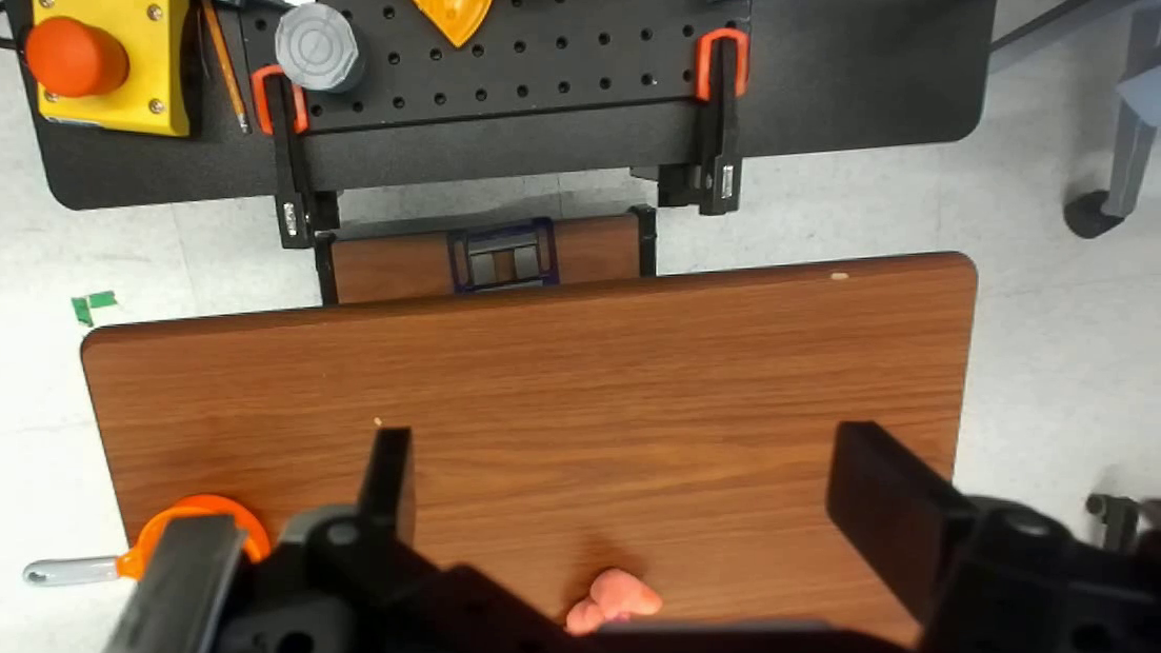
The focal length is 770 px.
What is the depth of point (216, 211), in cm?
126.6
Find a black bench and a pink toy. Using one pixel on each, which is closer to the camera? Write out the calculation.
Black bench: pixel (519, 155), depth ≈ 50.2 cm
Pink toy: pixel (618, 595), depth ≈ 55.7 cm
Compare the depths: 50.2 < 55.7
Answer: black bench
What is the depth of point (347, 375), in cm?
52.5
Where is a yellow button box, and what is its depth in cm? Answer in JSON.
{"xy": [121, 60], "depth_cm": 42.2}
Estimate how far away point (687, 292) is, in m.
0.52
